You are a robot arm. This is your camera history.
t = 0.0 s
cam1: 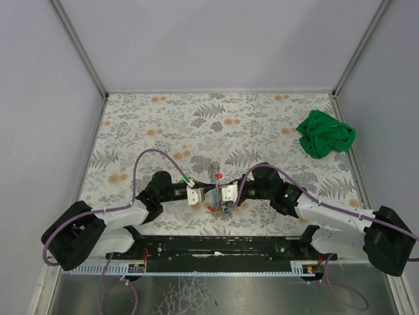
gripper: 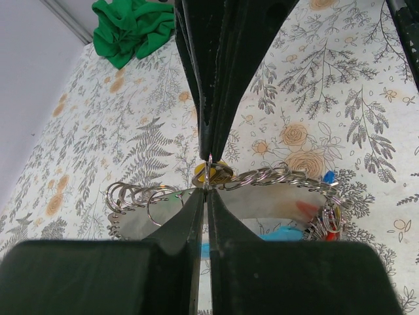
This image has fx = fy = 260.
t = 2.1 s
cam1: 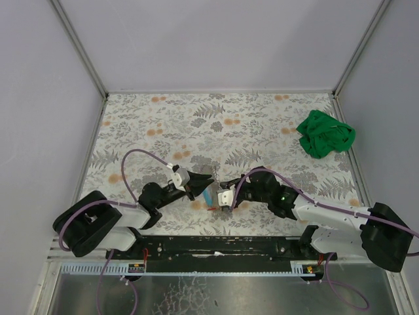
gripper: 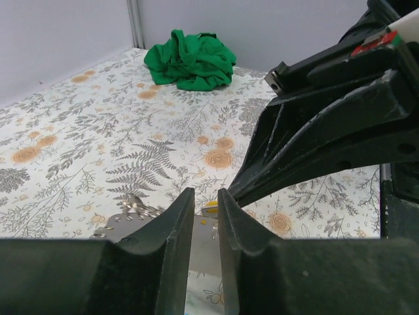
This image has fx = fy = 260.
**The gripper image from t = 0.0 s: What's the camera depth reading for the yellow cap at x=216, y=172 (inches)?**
6.2 in

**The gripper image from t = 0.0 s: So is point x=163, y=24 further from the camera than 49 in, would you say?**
no

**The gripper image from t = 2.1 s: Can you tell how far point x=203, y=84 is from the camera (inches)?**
22.7 in

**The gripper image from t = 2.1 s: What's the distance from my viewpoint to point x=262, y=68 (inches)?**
28.2 in

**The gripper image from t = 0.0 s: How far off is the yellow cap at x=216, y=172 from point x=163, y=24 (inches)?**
17.6 in

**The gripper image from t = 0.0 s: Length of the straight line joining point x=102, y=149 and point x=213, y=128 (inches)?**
14.5 in

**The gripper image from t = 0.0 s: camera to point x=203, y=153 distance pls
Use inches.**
5.4 in

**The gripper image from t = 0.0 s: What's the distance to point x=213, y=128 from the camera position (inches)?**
5.1 in

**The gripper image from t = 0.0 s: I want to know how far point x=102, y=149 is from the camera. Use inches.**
17.4 in

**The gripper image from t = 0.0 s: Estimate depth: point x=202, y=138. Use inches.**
5.2 in

